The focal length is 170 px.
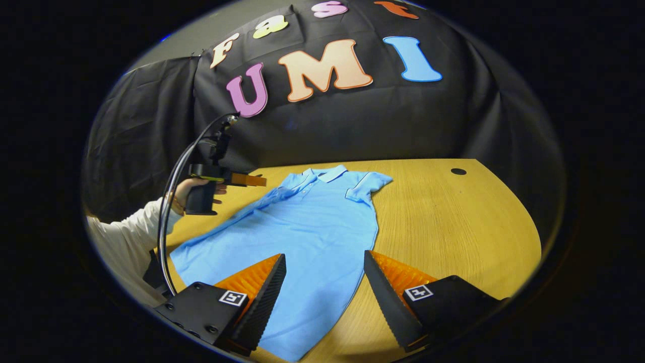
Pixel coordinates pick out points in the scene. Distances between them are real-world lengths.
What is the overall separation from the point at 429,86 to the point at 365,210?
60.3 cm

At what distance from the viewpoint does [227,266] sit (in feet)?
0.734

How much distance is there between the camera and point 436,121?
0.472 meters

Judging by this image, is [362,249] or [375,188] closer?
[362,249]

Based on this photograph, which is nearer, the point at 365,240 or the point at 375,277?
the point at 375,277

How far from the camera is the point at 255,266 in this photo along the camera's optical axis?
0.108 m

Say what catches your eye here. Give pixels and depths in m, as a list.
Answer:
- wooden table [443,221]: 0.232 m

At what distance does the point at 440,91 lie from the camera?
395 mm

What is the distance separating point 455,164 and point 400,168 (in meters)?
0.235

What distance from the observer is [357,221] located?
0.995 feet

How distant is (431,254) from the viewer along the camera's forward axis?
0.586 feet

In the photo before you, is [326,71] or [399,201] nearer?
[399,201]

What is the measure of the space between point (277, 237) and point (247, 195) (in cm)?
31.1

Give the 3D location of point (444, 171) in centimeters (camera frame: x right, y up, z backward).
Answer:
(40.2, 5.6, -42.3)

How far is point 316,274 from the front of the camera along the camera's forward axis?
0.201 meters

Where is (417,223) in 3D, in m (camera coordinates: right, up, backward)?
(0.173, -0.077, -0.253)

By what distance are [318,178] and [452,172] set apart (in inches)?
18.47

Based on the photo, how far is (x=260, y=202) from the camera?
1.494ft
